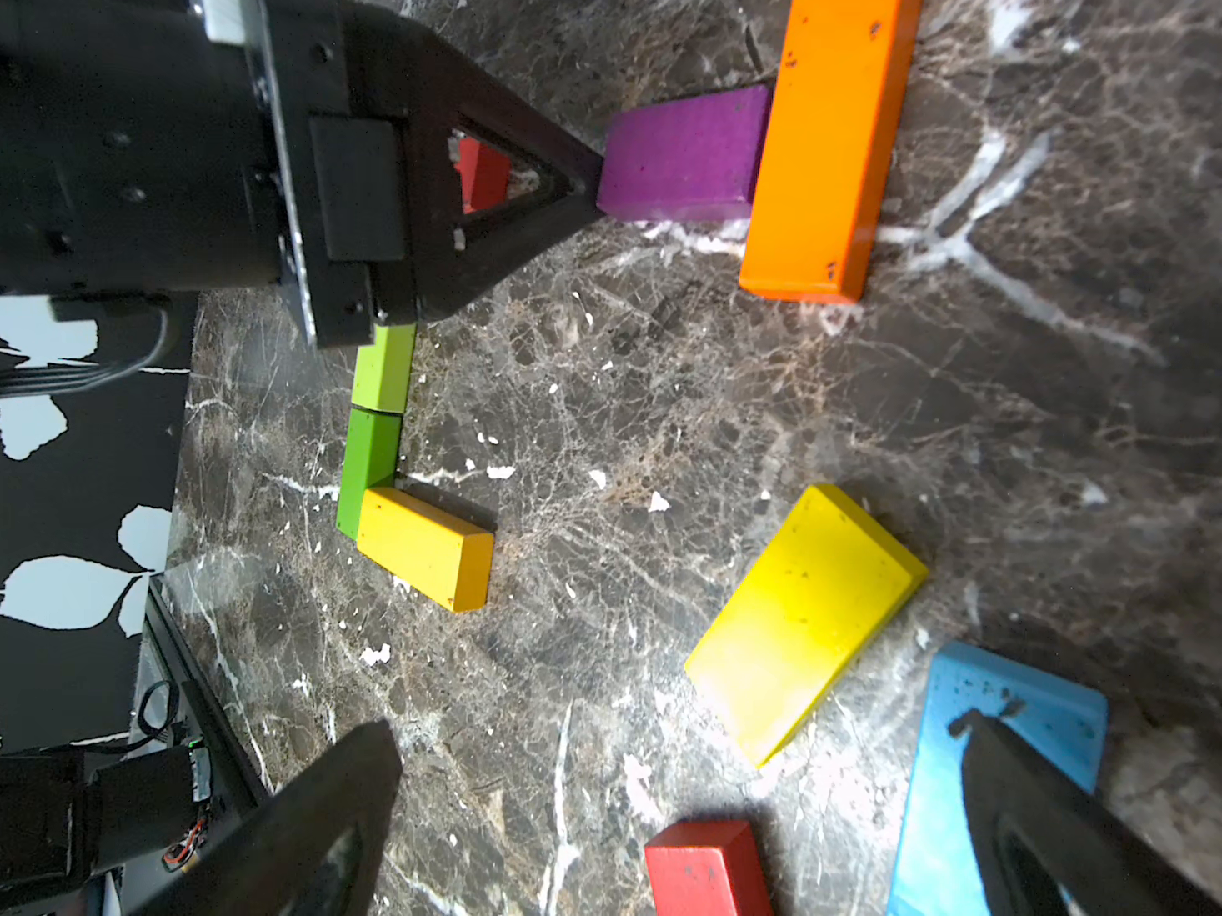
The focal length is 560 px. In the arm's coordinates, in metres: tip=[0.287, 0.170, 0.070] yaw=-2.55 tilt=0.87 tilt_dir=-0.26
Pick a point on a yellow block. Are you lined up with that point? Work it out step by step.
Yellow block: pixel (833, 577)
Where the gripper would land if lowered straight down: (795, 686)
Gap right in the picture ≈ 0.011 m
Gap up in the picture ≈ 0.024 m
Picture right, in the arm's axes = (cos(yaw), sin(yaw)) = (cos(-2.55), sin(-2.55)) = (-0.830, -0.558)
Picture up, in the arm's axes = (-sin(yaw), cos(yaw)) = (0.558, -0.830)
Move = gap right × picture right + gap up × picture up = 0.011 × (-0.830, -0.558) + 0.024 × (0.558, -0.830) = (0.004, -0.026) m
Target = tip + move = (0.287, 0.170) + (0.004, -0.026) = (0.291, 0.144) m
Distance to move = √(0.004² + (-0.026)²) = 0.026 m
Lined up (within 0.02 m)? 0.026 ≥ 0.02, so no
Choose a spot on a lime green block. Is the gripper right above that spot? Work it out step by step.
Lime green block: pixel (372, 427)
Where the gripper would land if lowered straight down: (795, 686)
Gap right in the picture ≈ -0.223 m
Gap up in the picture ≈ 0.077 m
Picture right, in the arm's axes = (cos(yaw), sin(yaw)) = (cos(-2.55), sin(-2.55)) = (-0.830, -0.558)
Picture up, in the arm's axes = (-sin(yaw), cos(yaw)) = (0.558, -0.830)
Move = gap right × picture right + gap up × picture up = -0.223 × (-0.830, -0.558) + 0.077 × (0.558, -0.830) = (0.228, 0.061) m
Target = tip + move = (0.287, 0.170) + (0.228, 0.061) = (0.515, 0.231) m
Distance to move = √(0.228² + 0.061²) = 0.236 m
Lined up (within 0.02 m)? 0.236 ≥ 0.02, so no
